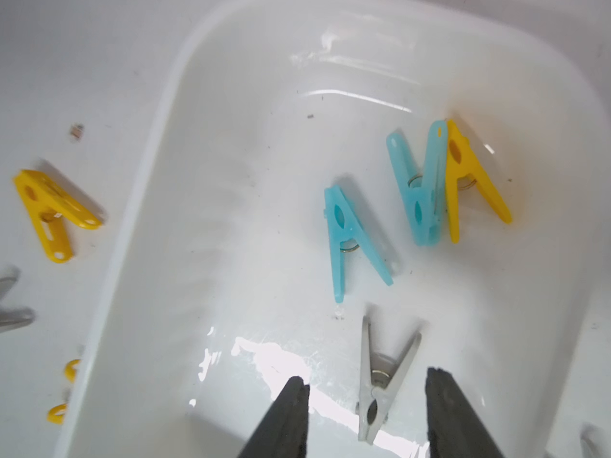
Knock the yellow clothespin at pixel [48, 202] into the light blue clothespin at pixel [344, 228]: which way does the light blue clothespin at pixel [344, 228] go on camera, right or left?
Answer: Right
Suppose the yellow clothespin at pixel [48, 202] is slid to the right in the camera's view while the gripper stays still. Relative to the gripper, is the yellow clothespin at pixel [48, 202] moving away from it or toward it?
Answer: Toward it
